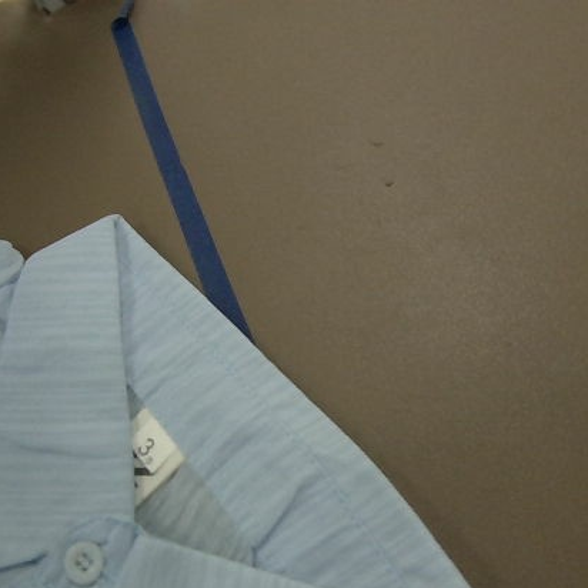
how wide the small white button at column 86, row 555 is in cm?
Roughly 1.2 cm
